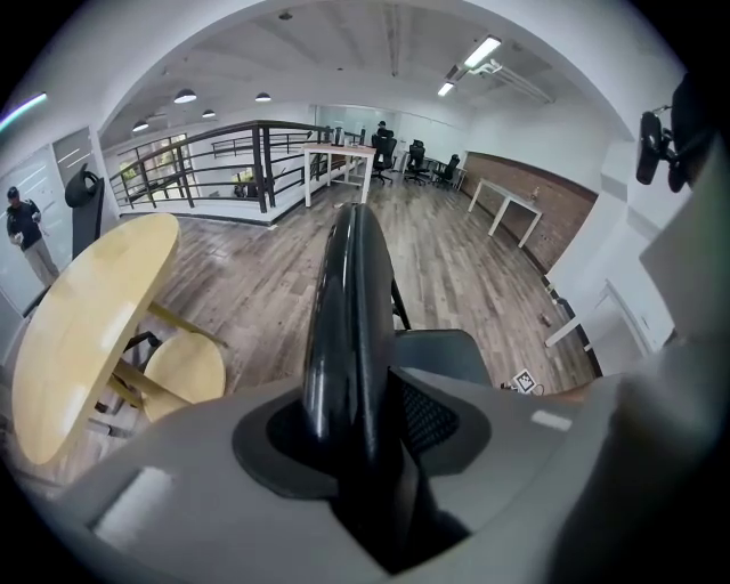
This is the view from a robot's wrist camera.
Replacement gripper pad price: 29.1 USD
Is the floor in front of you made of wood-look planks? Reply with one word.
Yes
What's the camera's distance to the seat at (447, 348), in metres? Roughly is fine. Digits only.
0.5
Does the spot at (299, 334) sit beyond the 0.4 meters mark from the camera?
Yes.
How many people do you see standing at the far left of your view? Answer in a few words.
Just one person
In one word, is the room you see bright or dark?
Bright
How far are the spot at (297, 189) and the seat at (447, 348) from each other, in metres? Roughly is fine. Digits only.
2.7
Tell which is farther away: the spot at (380, 210) or the spot at (518, 301).
spot at (380, 210)
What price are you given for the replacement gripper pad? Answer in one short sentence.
The replacement gripper pad costs 29.1 USD.
